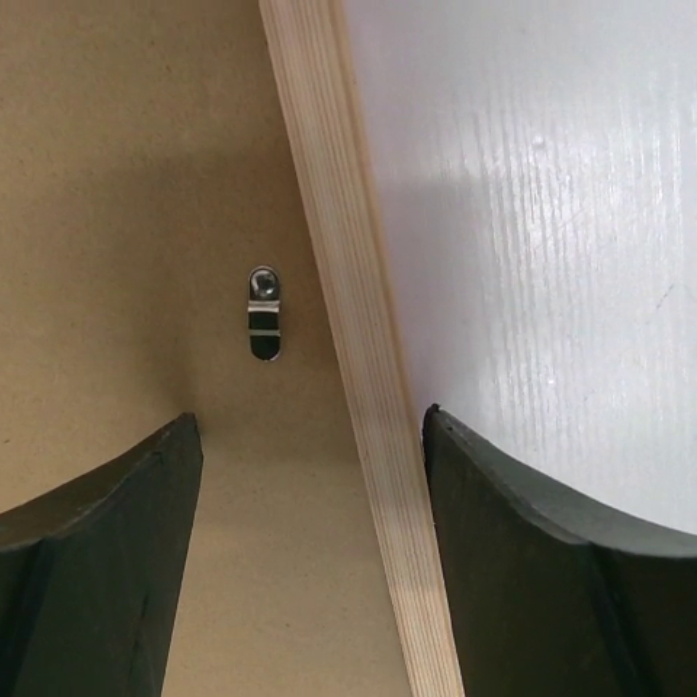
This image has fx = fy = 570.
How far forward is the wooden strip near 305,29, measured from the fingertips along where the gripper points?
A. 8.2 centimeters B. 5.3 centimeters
B
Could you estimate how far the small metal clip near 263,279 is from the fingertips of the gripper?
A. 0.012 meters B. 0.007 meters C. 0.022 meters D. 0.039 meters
D
